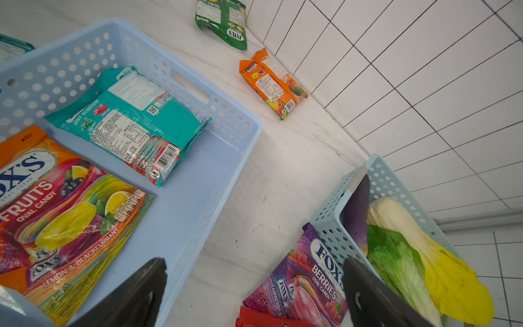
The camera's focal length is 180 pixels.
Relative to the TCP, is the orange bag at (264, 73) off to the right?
Yes.
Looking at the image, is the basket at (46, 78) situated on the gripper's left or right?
Left, I think.
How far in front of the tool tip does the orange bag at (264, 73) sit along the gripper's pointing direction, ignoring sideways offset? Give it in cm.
The orange bag at (264, 73) is 41.6 centimeters ahead.
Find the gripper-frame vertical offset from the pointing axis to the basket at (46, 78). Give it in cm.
It's 7.6 centimeters up.
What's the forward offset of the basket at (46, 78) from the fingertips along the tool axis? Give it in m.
Around 0.166 meters forward.
